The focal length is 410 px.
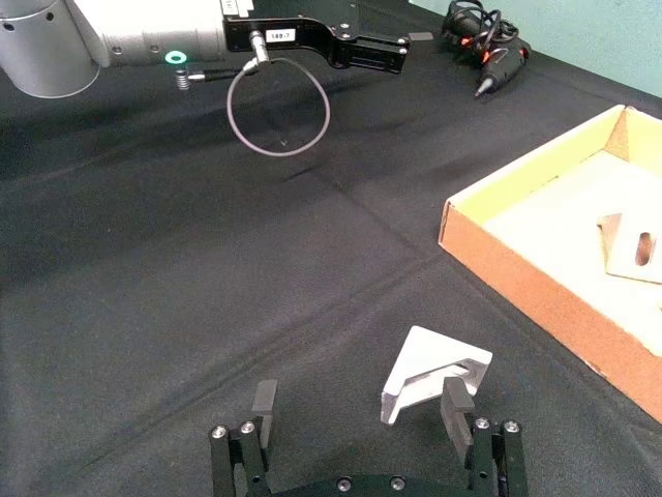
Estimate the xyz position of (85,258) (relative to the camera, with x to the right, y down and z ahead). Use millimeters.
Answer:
(-174, 6, 288)

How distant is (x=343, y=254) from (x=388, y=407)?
0.117 meters

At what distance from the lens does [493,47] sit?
1.462ft

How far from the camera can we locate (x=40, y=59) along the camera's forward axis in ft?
0.809

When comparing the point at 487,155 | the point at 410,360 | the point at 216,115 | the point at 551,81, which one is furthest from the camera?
the point at 551,81

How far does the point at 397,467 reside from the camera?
0.632 feet

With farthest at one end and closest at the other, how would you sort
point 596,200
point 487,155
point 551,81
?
point 551,81 > point 487,155 > point 596,200

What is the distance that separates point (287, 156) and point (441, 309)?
0.194 metres

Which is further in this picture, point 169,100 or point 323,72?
point 323,72

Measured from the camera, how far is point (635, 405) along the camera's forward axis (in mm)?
208

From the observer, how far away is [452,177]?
0.338m

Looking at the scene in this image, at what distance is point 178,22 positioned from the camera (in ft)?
0.845

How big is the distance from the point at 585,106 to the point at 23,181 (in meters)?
0.534

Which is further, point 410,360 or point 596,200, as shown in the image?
point 596,200

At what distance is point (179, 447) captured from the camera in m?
0.201

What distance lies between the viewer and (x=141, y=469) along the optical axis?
195 mm

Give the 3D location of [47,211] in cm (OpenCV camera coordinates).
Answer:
(-22.5, -3.0, 32.1)

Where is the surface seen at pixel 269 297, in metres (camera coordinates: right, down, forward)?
(-0.039, 0.031, 0.261)

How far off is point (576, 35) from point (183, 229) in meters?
0.771

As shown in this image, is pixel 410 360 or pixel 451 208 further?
pixel 451 208

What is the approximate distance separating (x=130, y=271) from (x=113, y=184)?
0.105m

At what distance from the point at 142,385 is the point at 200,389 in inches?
1.30

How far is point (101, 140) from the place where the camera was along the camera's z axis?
386 mm
